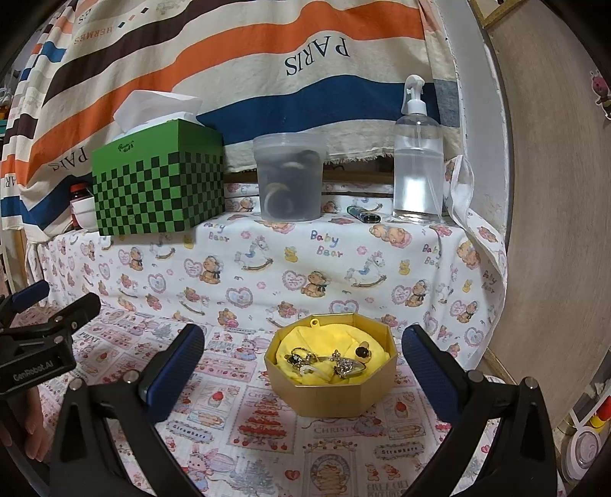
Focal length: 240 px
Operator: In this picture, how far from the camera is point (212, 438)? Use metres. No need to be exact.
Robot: 0.14 metres.
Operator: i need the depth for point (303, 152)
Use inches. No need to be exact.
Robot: 10 inches.
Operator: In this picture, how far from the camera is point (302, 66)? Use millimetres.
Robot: 253 millimetres.
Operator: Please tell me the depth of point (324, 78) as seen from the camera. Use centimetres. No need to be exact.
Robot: 24 centimetres.
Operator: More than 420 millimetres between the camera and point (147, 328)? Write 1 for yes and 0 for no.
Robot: 0
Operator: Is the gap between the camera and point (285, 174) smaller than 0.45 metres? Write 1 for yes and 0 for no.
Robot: 1
